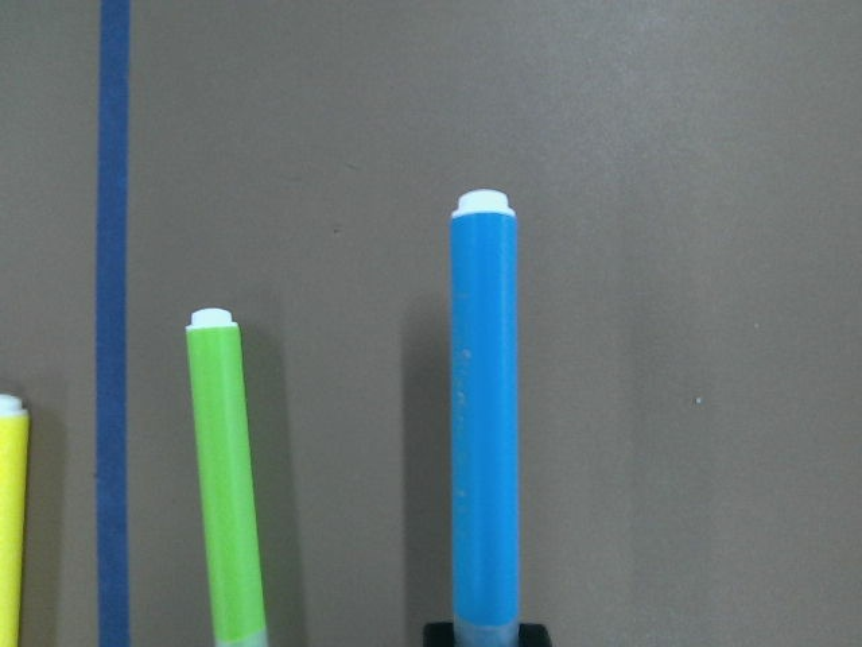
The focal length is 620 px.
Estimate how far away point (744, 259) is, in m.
0.19
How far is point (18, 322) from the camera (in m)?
0.20
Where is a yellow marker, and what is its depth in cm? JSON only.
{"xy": [14, 414], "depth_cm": 19.2}
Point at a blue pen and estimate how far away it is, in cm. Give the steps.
Pixel: (482, 221)
Opposite edges: (453, 418), (516, 418)
Size in the image = 516 − 453 = 63 px
Actual size ≈ 1.4 cm
Distance from the camera = focal length × actual size ÷ size in the image = 620 × 1.4 ÷ 63 = 13.8 cm
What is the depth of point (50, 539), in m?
0.20
